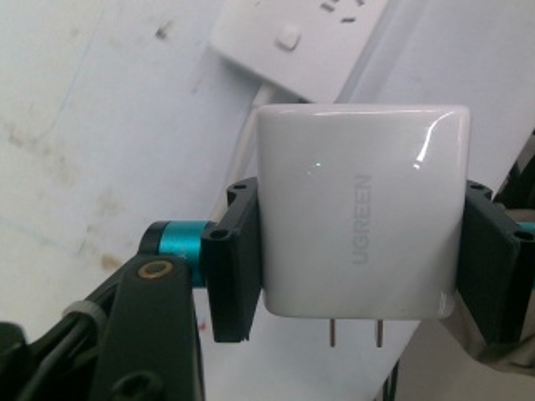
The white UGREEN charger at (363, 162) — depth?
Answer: about 9.0 centimeters
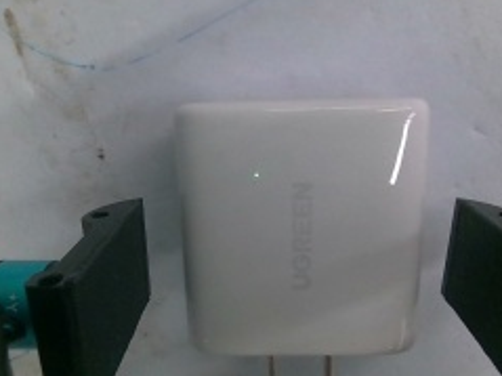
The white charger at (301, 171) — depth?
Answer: about 8.0 centimeters
